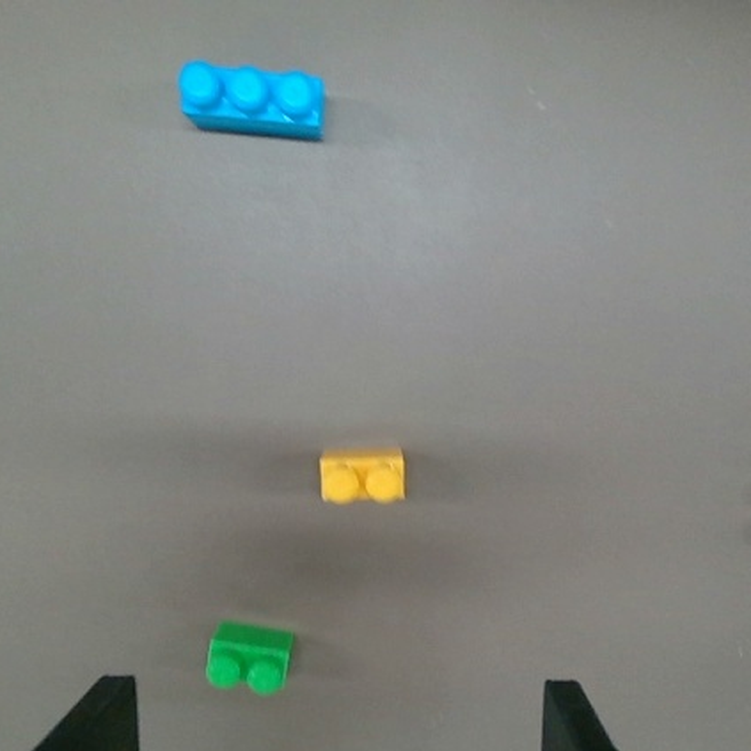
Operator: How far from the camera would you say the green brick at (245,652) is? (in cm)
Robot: 54.1 cm
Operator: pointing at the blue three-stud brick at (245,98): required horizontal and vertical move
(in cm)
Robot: 8.4 cm left and 25.8 cm up
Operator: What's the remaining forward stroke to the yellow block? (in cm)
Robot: 35.0 cm
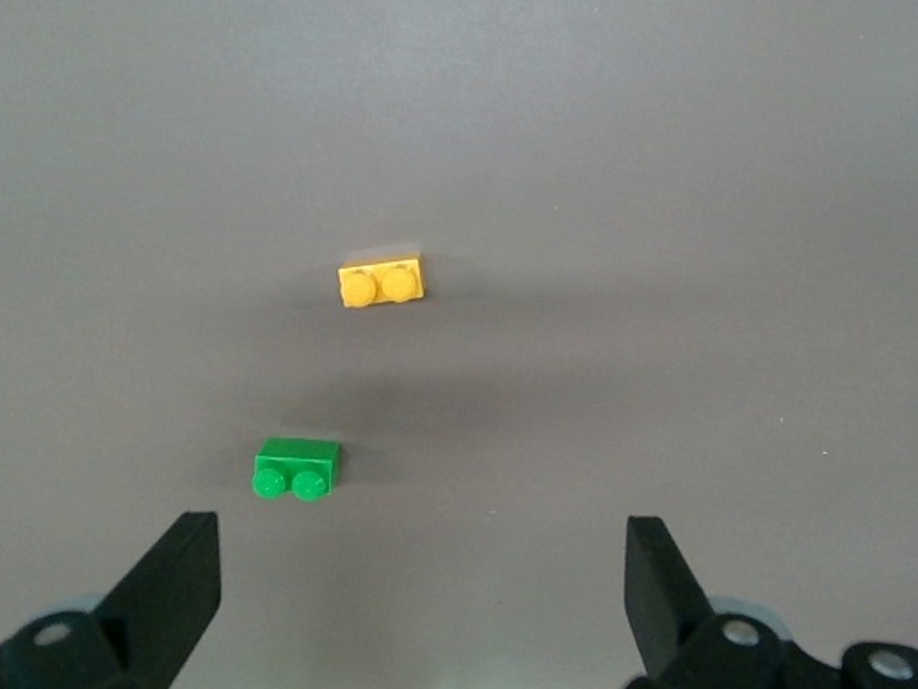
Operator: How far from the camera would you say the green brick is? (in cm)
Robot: 56.0 cm
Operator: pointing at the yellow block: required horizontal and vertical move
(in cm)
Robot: 5.1 cm left and 2.2 cm up
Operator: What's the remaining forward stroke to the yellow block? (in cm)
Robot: 36.8 cm
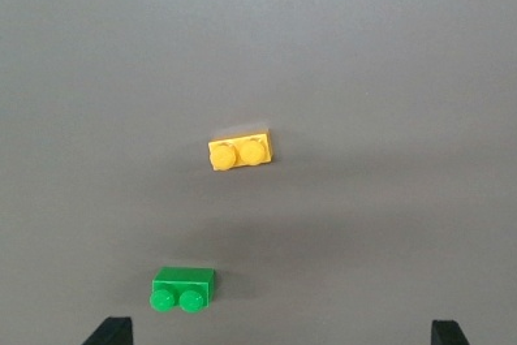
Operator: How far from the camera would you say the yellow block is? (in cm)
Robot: 53.0 cm
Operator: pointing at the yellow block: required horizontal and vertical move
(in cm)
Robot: 5.9 cm left and 1.9 cm up
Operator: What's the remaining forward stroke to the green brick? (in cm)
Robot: 38.4 cm
